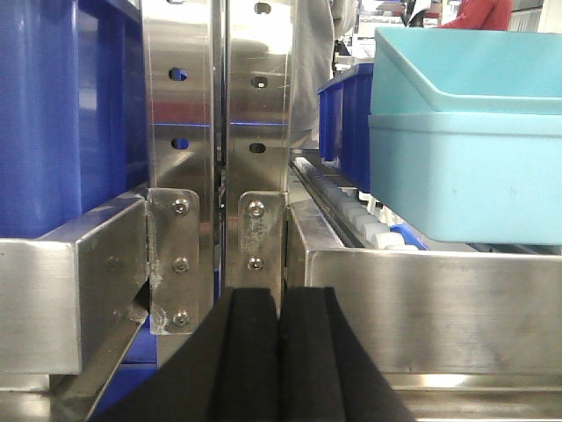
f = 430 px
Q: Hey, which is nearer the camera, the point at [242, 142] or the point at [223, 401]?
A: The point at [223, 401].
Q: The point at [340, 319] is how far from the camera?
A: Approx. 99 mm.
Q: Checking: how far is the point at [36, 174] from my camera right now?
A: Approx. 262 mm.
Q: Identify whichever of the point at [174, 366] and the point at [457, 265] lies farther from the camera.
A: The point at [457, 265].
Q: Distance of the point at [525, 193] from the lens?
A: Approx. 303 mm.
